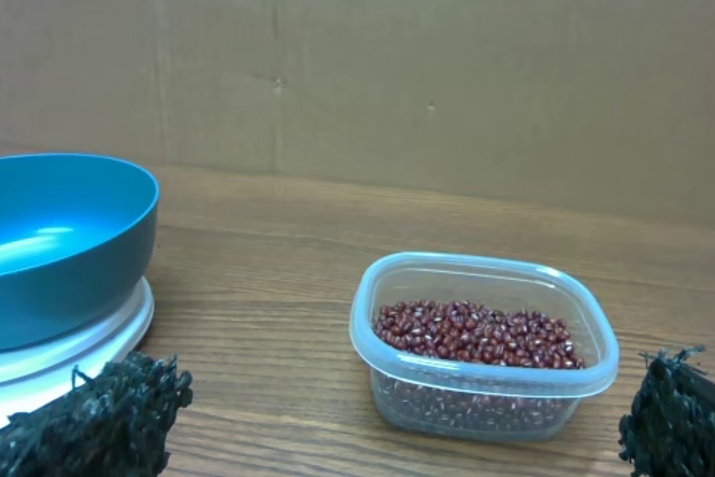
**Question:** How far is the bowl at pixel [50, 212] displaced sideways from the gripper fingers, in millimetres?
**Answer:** left 277mm

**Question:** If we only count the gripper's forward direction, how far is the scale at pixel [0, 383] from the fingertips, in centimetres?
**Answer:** ~12.5cm

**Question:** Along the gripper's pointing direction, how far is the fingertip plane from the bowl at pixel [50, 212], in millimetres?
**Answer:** ~255mm

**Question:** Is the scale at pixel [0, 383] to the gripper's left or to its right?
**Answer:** left

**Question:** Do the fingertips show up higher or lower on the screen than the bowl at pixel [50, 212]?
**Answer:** lower

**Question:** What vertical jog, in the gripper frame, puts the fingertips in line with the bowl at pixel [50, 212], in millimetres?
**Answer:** down 82mm

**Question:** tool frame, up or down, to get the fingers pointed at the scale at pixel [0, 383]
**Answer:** down

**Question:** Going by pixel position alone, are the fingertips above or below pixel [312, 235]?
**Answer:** below

